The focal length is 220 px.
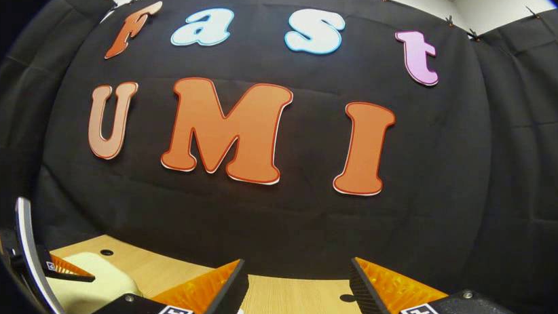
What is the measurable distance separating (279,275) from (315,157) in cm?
45.8

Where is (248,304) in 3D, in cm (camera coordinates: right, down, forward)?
(-9.3, 45.5, 46.1)

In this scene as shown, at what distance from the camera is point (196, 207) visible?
611 millimetres

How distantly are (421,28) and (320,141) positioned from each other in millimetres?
739

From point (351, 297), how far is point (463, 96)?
3.064 feet

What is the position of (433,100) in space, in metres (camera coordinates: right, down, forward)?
(0.535, -0.233, 0.600)

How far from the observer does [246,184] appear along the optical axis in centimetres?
60.3

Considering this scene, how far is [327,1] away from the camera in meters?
0.62

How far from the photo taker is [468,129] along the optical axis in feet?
1.94

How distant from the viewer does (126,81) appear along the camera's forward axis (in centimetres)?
61.3

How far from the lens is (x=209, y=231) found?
616mm

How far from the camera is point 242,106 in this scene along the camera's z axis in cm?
60.0

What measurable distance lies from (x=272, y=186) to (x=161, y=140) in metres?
0.38

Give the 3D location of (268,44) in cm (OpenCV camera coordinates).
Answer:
(-4.0, -41.1, 61.4)

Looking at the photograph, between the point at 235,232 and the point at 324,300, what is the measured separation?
366mm

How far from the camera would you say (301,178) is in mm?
599

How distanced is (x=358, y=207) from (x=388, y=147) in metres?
0.23

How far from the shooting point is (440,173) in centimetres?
59.3
